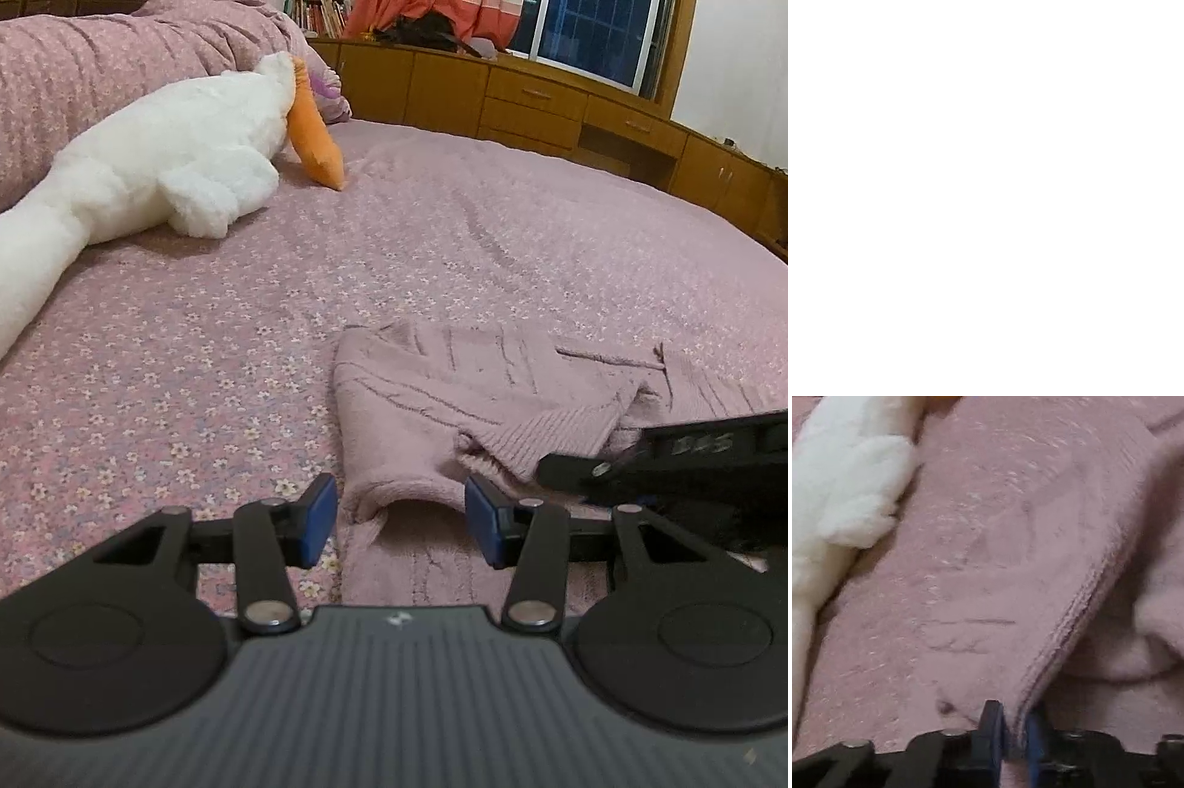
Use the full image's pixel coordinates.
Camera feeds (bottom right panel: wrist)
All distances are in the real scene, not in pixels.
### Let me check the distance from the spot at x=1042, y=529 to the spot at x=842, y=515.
34.1 cm

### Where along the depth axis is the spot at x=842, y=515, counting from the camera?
53.4 cm

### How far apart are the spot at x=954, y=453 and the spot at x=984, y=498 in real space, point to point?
17.3 cm

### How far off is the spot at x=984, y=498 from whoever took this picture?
39.1 cm

